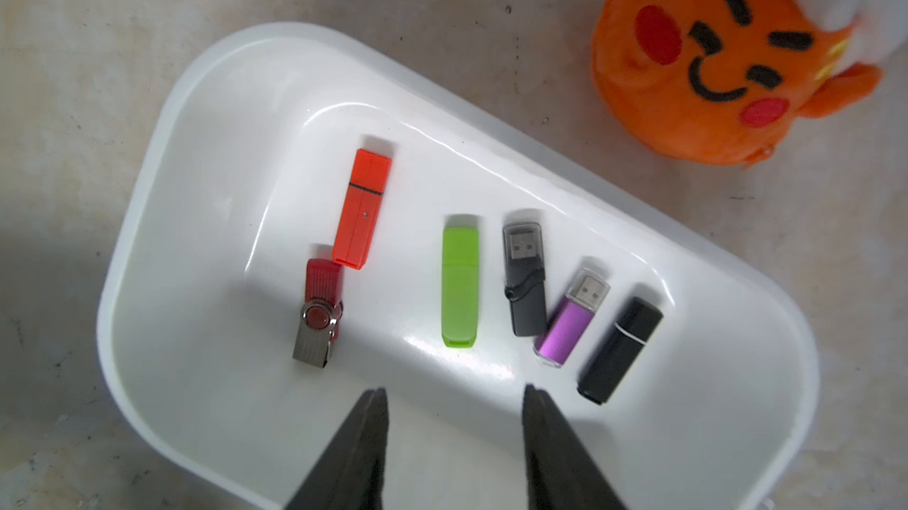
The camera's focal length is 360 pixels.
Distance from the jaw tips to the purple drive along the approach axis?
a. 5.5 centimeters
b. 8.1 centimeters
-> b
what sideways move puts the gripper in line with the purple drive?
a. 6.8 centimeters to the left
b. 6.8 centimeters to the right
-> b
